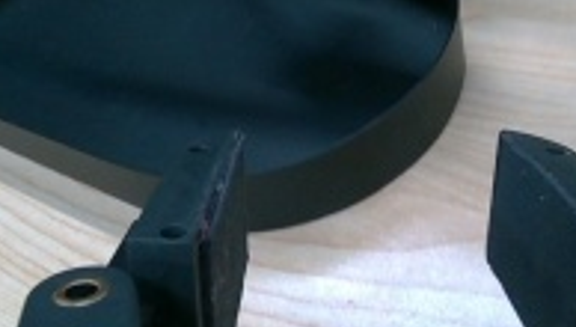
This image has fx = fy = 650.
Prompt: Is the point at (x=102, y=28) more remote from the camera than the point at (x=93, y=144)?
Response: Yes.

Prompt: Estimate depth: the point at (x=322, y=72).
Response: 26.6 cm.

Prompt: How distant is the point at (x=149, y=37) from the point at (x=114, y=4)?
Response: 4.6 cm.

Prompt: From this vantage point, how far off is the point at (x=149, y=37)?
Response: 32.0 cm.

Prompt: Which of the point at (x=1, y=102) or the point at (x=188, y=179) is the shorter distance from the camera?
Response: The point at (x=188, y=179).

